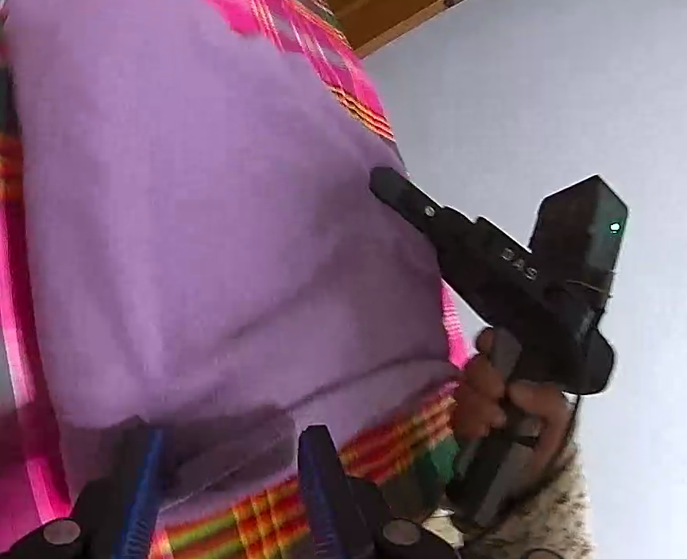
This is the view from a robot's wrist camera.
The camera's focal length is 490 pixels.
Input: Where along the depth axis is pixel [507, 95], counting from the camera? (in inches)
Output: That's 39.8 in.
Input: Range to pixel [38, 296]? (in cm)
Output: Roughly 12.0 cm from the viewpoint.
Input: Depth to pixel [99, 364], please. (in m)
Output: 0.122 m.
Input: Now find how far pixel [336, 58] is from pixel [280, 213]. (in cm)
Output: roughly 34.1 cm
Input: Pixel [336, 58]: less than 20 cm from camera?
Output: No
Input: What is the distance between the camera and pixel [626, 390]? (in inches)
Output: Roughly 36.3 in from the viewpoint.
